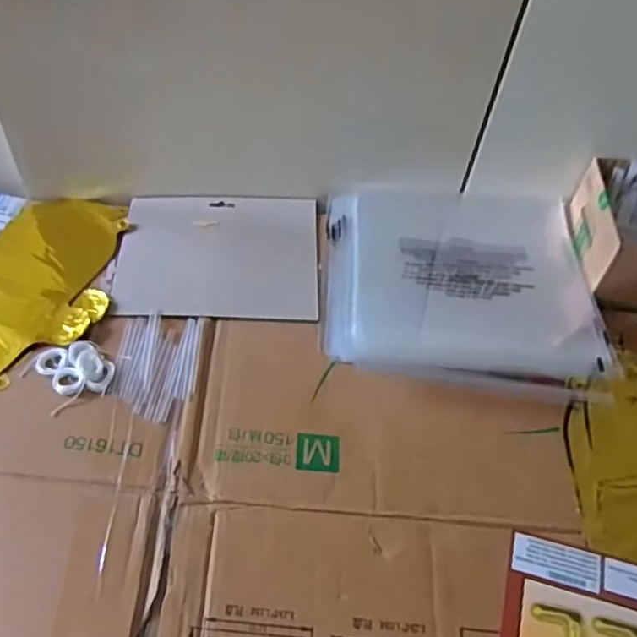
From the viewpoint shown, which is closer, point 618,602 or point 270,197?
point 618,602

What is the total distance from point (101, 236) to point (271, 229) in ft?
0.57

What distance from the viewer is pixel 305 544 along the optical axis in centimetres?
46.9

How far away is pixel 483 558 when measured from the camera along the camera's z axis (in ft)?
1.56

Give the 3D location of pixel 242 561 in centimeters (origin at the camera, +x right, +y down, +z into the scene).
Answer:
(-5.8, 17.8, 45.5)

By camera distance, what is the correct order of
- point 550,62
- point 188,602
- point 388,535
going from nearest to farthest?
1. point 188,602
2. point 388,535
3. point 550,62

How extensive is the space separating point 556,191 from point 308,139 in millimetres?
257

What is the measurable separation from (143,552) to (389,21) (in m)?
0.54

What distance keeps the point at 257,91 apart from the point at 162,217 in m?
0.15

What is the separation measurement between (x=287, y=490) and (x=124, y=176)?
0.39m

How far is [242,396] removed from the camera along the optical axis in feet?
1.79

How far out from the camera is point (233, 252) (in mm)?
667

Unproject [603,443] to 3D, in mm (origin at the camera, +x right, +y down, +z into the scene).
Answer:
(215, 103, 545)

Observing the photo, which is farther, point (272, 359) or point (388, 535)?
point (272, 359)

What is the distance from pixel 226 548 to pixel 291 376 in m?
0.16

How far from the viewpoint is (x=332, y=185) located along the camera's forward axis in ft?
2.35

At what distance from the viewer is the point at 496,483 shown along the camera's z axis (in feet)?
1.70

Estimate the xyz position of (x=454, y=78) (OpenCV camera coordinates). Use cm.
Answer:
(12.2, -22.9, 69.9)

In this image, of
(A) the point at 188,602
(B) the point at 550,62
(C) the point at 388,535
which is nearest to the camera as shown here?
(A) the point at 188,602

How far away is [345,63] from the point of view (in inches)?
27.03

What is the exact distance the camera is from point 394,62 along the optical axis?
693mm

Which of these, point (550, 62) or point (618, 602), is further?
point (550, 62)

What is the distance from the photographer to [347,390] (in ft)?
1.84
